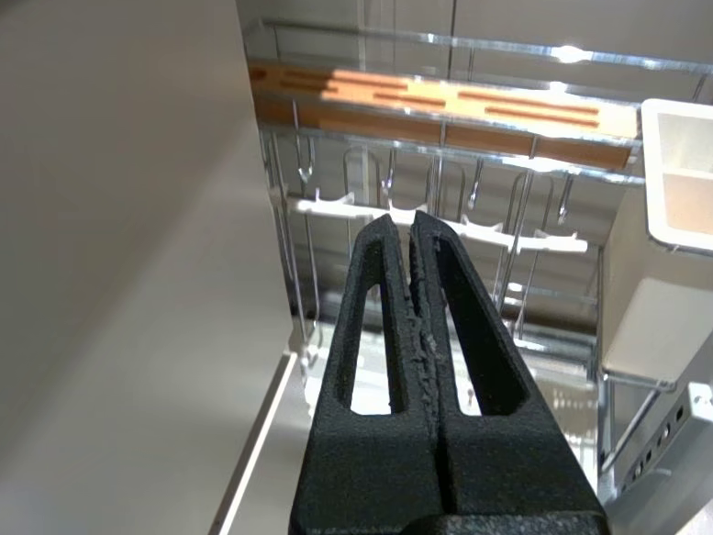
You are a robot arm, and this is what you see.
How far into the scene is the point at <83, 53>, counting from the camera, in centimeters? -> That's 20.7 centimeters.
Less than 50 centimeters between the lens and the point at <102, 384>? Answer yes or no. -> yes
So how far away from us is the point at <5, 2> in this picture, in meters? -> Roughly 0.172 meters.
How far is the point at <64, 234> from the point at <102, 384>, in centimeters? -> Approximately 7.4 centimeters.
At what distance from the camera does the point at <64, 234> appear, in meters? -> Maybe 0.215 meters.
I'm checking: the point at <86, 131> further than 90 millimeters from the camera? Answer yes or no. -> yes
